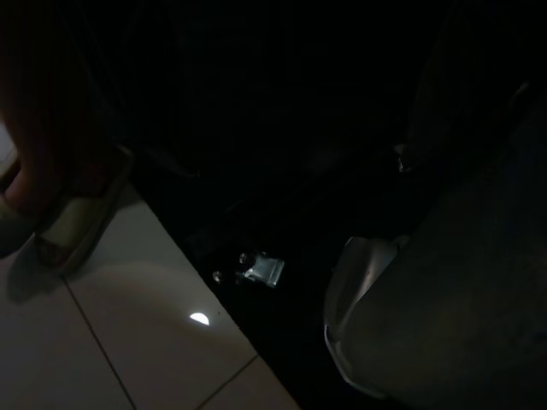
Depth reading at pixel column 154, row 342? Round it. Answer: The depth is 0.51 meters.
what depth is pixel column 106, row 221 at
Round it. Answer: 0.60 meters or so.
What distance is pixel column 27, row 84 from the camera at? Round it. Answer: 0.42 meters from the camera.
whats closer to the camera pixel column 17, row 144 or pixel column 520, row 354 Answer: Pixel column 520, row 354, it seems.
